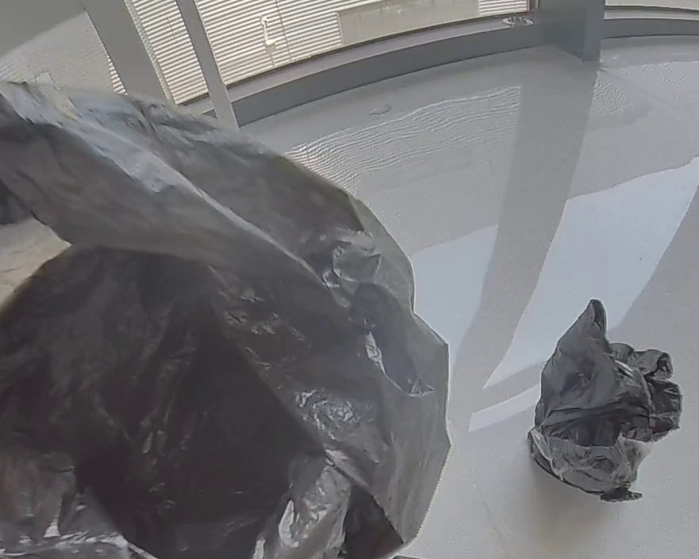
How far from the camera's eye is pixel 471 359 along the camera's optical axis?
42.9cm

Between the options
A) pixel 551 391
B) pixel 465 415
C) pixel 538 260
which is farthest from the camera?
pixel 538 260

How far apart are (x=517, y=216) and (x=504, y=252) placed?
0.072 metres

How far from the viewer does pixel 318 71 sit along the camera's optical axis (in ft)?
2.587

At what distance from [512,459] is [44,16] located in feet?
1.625

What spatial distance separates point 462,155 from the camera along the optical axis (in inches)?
25.87

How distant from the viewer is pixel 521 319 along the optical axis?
45.8 centimetres

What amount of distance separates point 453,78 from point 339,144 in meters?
0.326

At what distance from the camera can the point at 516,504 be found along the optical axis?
333 mm

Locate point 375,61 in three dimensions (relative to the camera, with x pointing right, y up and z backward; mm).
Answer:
(74, 429, -818)

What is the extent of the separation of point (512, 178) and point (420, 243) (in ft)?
0.648

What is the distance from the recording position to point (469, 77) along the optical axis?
841mm

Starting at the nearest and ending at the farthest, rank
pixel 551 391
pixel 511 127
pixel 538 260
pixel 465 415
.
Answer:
1. pixel 551 391
2. pixel 465 415
3. pixel 538 260
4. pixel 511 127

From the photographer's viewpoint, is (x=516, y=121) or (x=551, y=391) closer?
(x=551, y=391)

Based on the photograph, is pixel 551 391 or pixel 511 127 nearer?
pixel 551 391

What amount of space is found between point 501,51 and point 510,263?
0.632m

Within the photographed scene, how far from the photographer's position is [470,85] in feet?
2.678

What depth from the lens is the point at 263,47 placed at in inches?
30.93

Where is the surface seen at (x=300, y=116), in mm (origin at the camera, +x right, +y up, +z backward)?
(-79, 311, -781)

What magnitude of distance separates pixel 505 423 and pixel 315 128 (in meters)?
0.576

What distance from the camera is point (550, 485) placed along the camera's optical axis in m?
0.343

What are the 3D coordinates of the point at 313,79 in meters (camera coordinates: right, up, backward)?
(-0.049, 0.388, -0.793)

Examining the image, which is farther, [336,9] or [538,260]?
[336,9]
